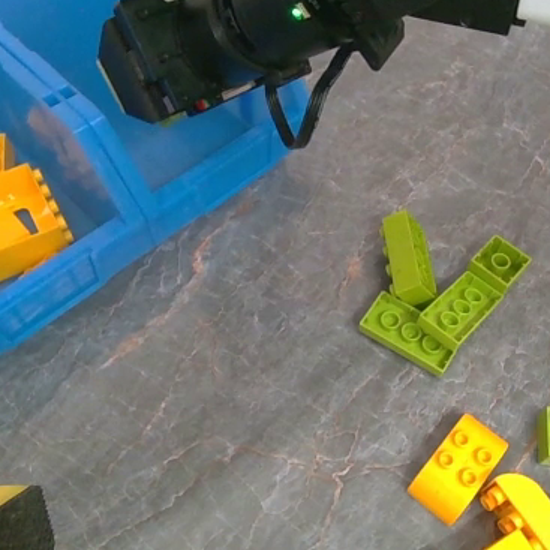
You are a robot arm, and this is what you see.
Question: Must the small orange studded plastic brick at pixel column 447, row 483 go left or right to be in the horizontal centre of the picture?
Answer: left

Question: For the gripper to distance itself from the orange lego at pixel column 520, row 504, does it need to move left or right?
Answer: left

